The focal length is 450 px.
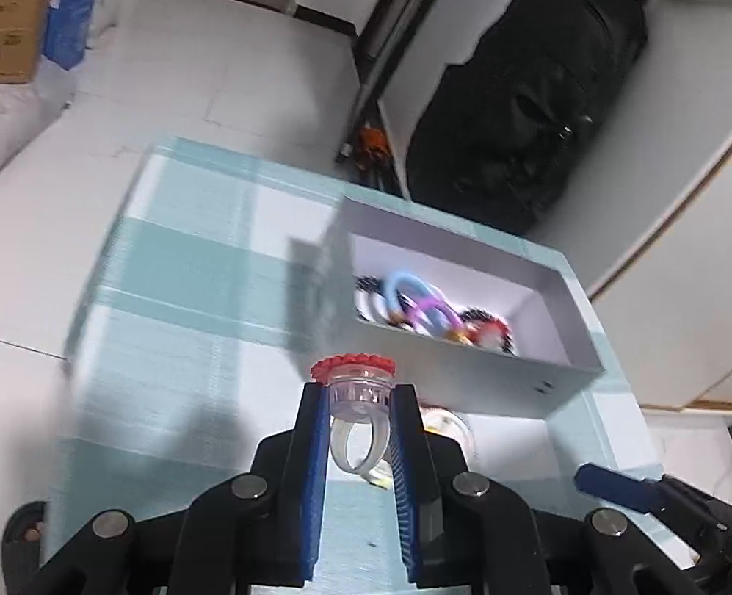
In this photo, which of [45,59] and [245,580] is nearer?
[245,580]

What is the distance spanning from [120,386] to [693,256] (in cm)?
68.2

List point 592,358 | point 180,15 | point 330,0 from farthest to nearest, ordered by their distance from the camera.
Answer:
1. point 330,0
2. point 180,15
3. point 592,358

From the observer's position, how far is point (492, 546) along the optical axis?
6.3cm

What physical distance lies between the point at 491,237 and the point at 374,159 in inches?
32.12

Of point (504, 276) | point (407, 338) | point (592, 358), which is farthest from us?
point (504, 276)

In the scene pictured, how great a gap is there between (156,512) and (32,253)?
0.710 meters

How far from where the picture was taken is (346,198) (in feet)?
0.860

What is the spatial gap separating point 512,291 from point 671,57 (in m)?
0.438

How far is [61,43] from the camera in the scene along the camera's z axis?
84.8cm

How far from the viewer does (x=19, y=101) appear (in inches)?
26.55

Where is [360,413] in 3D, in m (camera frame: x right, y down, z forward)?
(-0.001, 0.030, 0.115)

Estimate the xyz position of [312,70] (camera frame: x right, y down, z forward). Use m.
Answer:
(-0.211, -0.903, 1.639)

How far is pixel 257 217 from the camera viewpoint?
0.309 meters

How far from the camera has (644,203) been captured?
481mm

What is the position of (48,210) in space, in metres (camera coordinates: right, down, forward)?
(-0.609, -0.165, 0.702)

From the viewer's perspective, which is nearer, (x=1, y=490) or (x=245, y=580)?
(x=245, y=580)

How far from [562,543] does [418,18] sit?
42.82 inches

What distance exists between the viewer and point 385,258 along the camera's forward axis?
0.299 meters

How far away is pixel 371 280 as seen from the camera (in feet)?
1.005

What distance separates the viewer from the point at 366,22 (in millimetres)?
2140

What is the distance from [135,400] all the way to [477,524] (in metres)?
0.171

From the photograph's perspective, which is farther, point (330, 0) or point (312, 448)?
point (330, 0)
